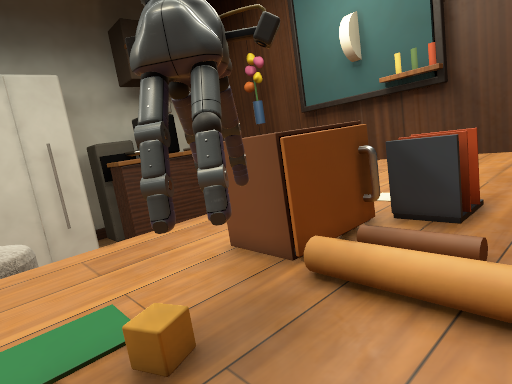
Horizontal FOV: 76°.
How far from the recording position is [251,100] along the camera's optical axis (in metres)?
4.447

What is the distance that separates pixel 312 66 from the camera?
3.522m

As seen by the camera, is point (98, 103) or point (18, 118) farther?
point (98, 103)

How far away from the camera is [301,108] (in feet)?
12.285

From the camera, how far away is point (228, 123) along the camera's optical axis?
1.226 feet

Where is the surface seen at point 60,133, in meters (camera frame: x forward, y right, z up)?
(3.426, -2.059, 0.616)

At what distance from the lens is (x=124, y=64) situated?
396.2 centimetres

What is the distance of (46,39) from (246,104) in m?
2.526

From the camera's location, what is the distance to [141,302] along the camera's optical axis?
0.491 m

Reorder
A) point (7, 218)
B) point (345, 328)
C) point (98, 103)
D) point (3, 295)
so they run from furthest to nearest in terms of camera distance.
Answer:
point (98, 103) > point (7, 218) > point (3, 295) > point (345, 328)

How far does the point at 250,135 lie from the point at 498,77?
9.496 feet

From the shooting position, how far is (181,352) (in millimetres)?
336

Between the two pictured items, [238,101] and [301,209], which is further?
[238,101]

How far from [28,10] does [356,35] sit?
145.29 inches

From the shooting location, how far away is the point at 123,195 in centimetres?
368.8

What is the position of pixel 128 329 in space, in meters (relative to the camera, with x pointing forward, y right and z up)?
(0.326, -0.128, -0.138)

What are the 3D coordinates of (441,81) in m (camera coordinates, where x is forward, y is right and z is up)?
(2.636, 1.503, 0.895)

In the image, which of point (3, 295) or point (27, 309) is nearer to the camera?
point (27, 309)

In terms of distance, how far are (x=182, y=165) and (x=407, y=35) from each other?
2.731 meters

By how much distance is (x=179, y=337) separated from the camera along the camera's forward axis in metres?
0.335

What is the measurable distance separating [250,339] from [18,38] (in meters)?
4.696

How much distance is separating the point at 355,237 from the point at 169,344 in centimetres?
41.9

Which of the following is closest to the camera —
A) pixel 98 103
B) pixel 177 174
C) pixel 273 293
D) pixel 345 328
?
pixel 345 328
